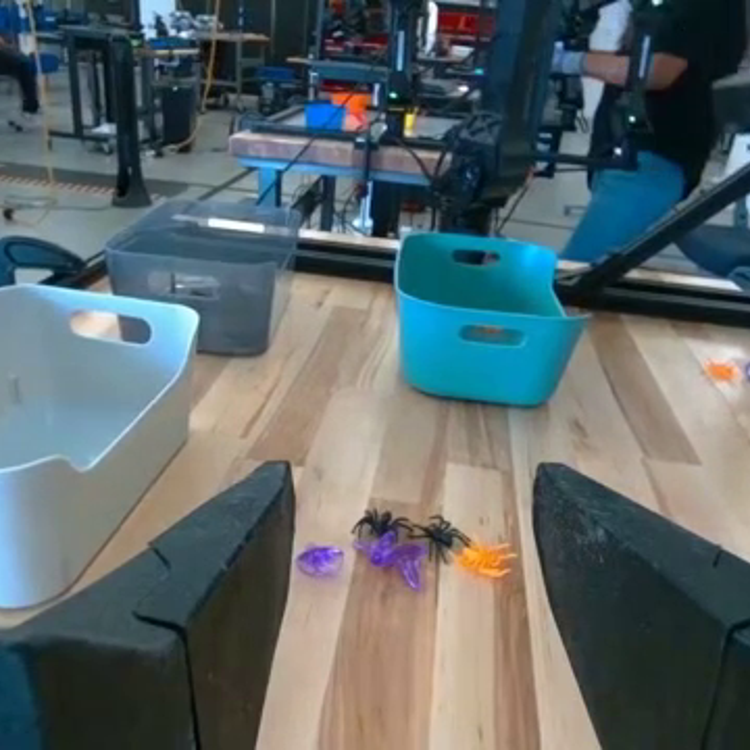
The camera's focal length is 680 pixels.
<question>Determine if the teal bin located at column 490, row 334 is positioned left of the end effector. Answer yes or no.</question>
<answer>No.</answer>
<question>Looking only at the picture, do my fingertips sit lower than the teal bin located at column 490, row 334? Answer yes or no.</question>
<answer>Yes.</answer>
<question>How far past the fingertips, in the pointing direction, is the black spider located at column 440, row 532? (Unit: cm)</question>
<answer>22.6 cm.</answer>
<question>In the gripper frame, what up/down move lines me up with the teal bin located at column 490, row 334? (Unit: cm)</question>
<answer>8.8 cm down.</answer>
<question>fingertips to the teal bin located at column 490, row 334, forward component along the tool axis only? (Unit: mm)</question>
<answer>405 mm.</answer>
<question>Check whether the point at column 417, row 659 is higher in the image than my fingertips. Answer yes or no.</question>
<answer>No.</answer>
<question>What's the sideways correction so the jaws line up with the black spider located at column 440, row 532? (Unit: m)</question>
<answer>0.034 m to the right.</answer>
